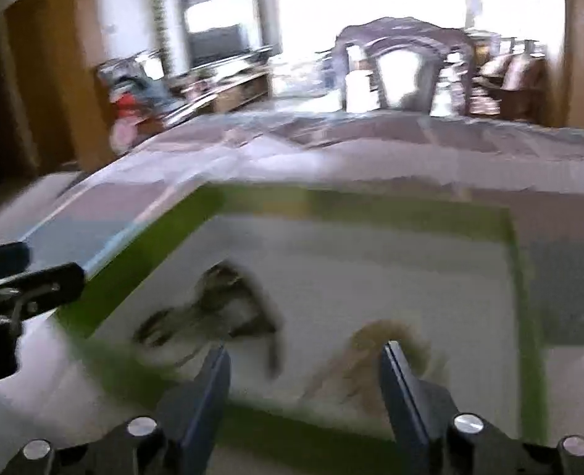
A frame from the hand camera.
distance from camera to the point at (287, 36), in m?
5.40 meters.
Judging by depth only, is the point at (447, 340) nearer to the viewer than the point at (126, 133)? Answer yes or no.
Yes.
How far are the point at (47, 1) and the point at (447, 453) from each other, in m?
3.92 meters.
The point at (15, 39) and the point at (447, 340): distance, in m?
4.39 meters.
